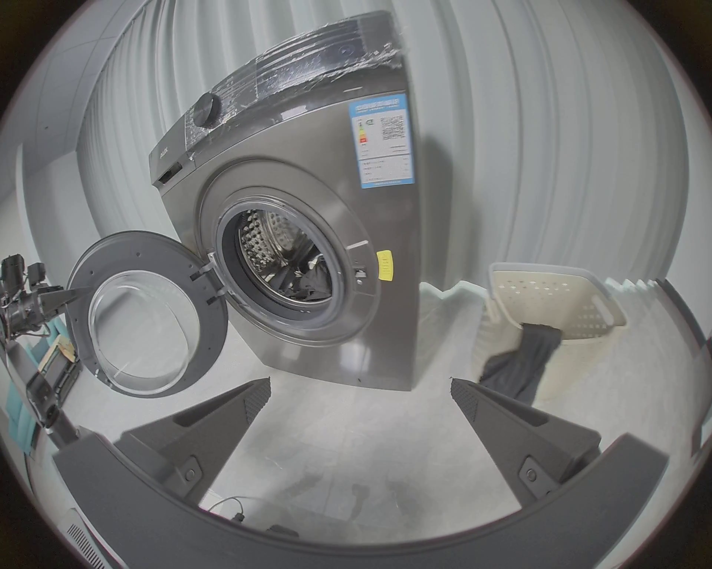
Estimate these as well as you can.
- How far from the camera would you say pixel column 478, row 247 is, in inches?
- About 30.9 in.
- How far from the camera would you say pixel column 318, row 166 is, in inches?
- About 9.3 in.
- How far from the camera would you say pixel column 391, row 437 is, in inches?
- About 18.2 in.
